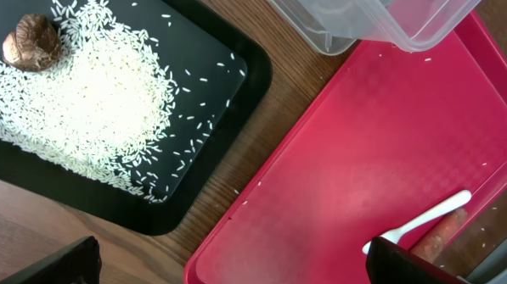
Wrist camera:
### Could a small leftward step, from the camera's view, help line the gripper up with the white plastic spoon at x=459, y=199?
no

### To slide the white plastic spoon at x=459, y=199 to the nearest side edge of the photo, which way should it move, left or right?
right

